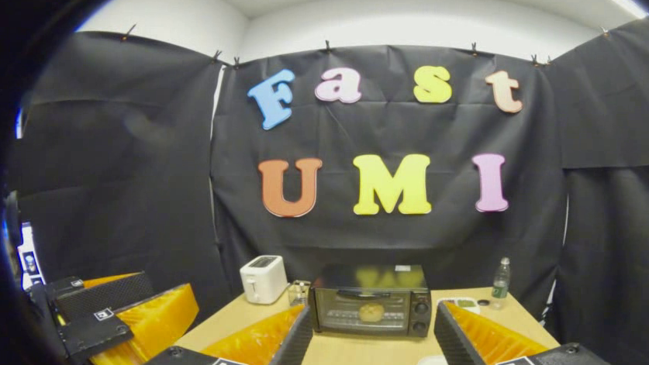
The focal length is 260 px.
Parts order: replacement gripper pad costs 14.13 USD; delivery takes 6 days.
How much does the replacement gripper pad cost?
14.13 USD
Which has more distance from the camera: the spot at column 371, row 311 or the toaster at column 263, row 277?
The toaster.
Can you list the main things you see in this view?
I see a white toaster, a black toaster oven, a clear bottle, colourful letters on black curtains, a table and orange gripper fingers.
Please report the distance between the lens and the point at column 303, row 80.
122.8 centimetres.
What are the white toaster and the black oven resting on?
The light wooden table.
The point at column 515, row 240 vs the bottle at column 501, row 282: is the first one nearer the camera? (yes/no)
No.
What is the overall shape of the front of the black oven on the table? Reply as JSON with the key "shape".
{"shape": "rectangle"}
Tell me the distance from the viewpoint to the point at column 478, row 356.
6.1 centimetres.
